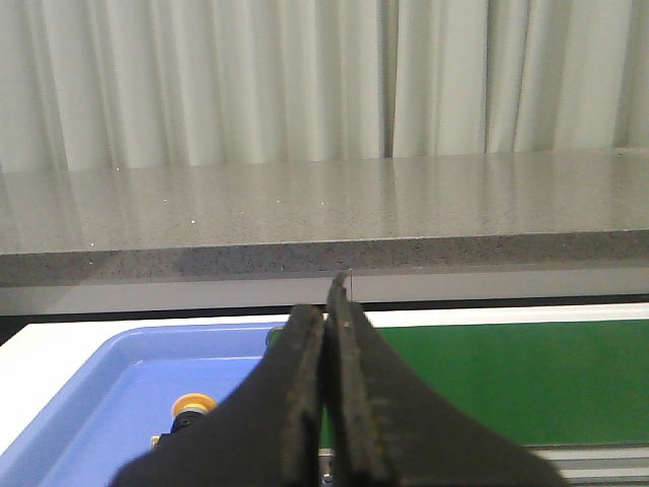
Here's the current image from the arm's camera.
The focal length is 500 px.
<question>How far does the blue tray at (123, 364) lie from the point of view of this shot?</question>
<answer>510 millimeters</answer>
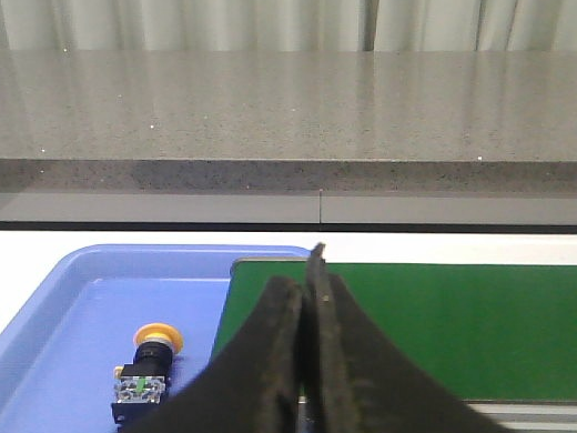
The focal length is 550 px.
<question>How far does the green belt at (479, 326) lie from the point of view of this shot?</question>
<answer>388 millimeters</answer>
